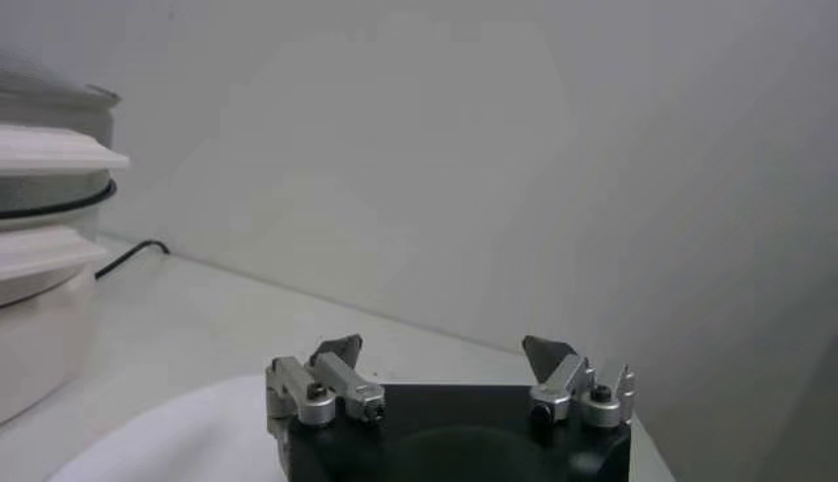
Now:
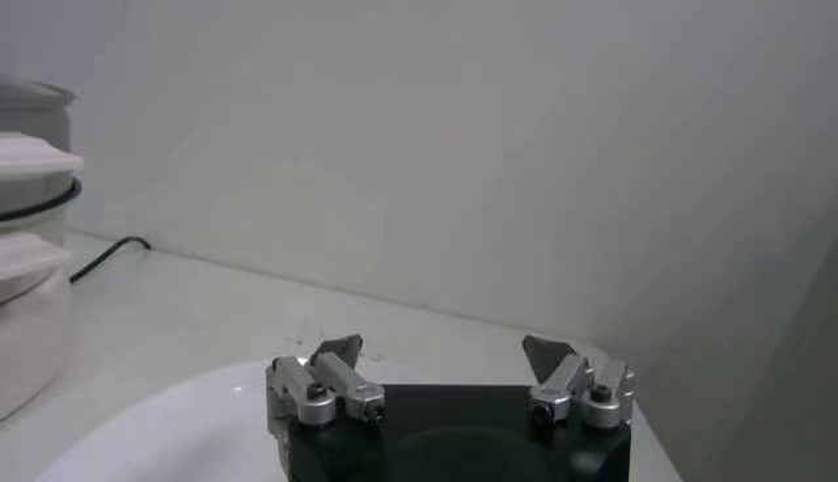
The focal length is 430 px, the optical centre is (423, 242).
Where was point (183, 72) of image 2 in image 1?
[218, 83]
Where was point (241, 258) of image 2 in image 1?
[258, 269]
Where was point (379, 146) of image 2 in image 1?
[404, 166]
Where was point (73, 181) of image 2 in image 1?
[110, 182]
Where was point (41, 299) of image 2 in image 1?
[67, 295]
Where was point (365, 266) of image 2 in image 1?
[381, 285]
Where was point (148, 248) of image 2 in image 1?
[167, 252]
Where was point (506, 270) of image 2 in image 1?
[523, 298]
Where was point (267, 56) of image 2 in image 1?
[301, 73]
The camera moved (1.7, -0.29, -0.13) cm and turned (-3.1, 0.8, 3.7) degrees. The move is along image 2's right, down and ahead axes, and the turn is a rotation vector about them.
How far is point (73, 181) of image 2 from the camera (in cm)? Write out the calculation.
In image 1: (110, 182)
Lens distortion: small
Without the rotation = (110, 182) rotated by (3.1, -0.8, -3.7) degrees = (94, 178)
Parallax in x = 94 - 73 = 21 px
Pixels from centre = 94 - 423 = -329 px
Depth = (focal length * move right - pixels from centre * move ahead) / parallax = (430 * 1.7 - (-329) * (-0.13)) / 21 = (731 - 42.77) / 21 = 688.23 / 21 = 32.8 cm
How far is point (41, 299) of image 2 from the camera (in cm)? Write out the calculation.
In image 1: (67, 295)
Lens distortion: small
Without the rotation = (67, 295) rotated by (3.1, -0.8, -3.7) degrees = (63, 295)
Parallax in x = 63 - 41 = 22 px
Pixels from centre = 63 - 423 = -360 px
Depth = (focal length * move right - pixels from centre * move ahead) / parallax = (430 * 1.7 - (-360) * (-0.13)) / 22 = (731 - 46.8) / 22 = 684.2 / 22 = 31.1 cm
